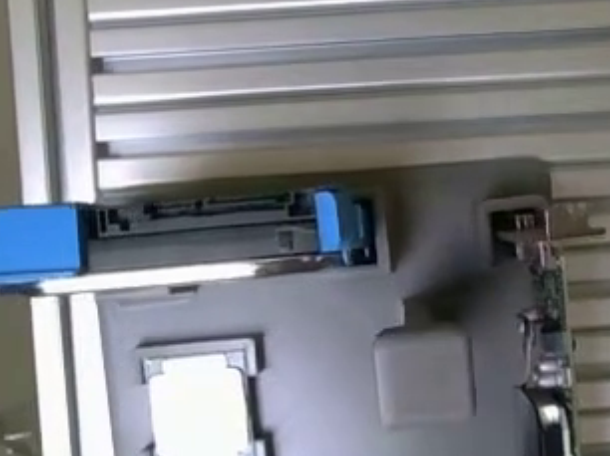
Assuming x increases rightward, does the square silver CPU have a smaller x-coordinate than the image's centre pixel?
yes
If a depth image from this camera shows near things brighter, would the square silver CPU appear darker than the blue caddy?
yes
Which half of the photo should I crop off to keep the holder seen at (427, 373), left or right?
left
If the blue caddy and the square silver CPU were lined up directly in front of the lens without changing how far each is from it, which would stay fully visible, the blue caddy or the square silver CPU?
the blue caddy
